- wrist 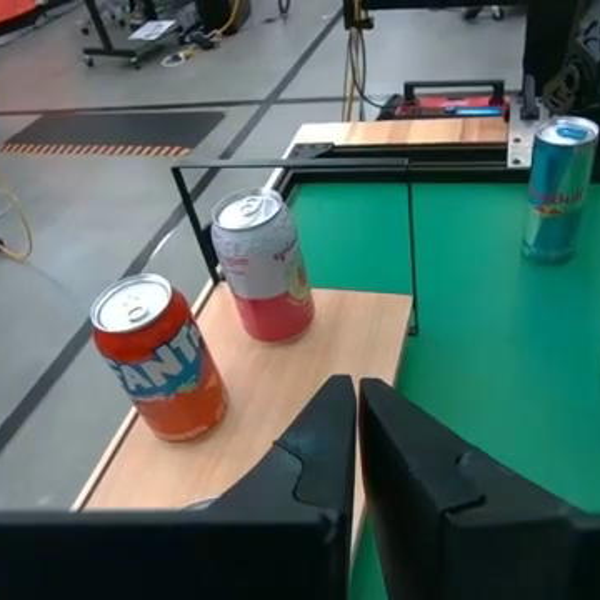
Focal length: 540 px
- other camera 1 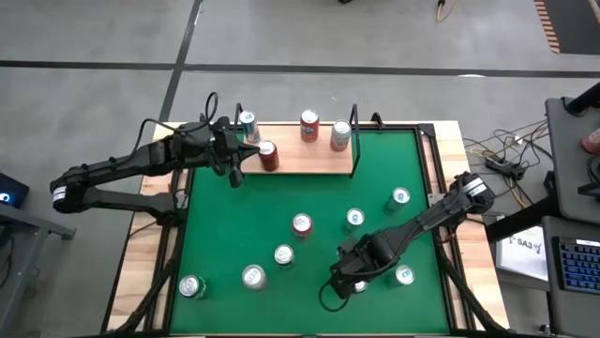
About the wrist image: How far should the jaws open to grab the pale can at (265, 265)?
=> about 6.5 centimeters
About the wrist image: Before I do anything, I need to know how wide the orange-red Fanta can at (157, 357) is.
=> about 5.9 centimeters
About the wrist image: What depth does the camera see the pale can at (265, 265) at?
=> about 40.6 centimeters
